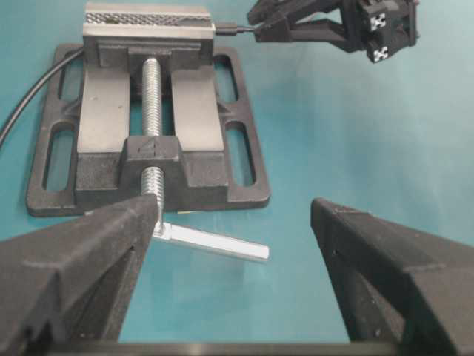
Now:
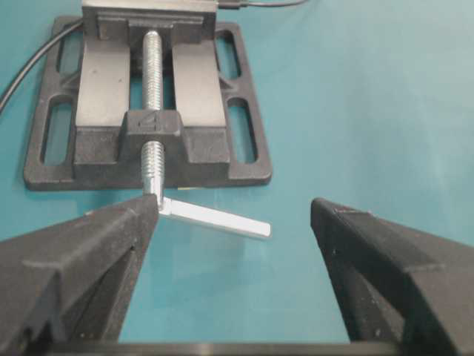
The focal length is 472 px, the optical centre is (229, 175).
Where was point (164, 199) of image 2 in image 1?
[164, 224]
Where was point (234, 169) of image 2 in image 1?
[233, 192]
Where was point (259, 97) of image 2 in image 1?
[257, 120]
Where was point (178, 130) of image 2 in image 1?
[177, 155]
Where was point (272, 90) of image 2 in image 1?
[269, 112]
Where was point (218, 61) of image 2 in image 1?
[216, 85]
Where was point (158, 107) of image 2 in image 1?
[157, 133]
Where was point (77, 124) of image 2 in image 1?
[78, 150]
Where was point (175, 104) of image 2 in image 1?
[174, 130]
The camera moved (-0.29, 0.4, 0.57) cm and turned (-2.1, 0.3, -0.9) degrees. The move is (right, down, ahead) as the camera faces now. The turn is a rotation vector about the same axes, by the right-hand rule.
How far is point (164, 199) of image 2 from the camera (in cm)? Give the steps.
Same point in image 1: (164, 224)
Lens distortion: small
Without the rotation = (164, 224) rotated by (2.1, -0.3, 0.9) degrees = (161, 206)
Parallax in y = 206 − 199 = 7 px, too small to triangulate
Depth ≈ 27.2 cm
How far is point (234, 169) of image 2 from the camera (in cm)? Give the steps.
Same point in image 1: (233, 192)
Lens distortion: small
Without the rotation = (233, 192) rotated by (2.1, -0.3, 0.9) degrees = (230, 175)
Parallax in y = 175 − 169 = 6 px, too small to triangulate
Depth ≈ 33.4 cm
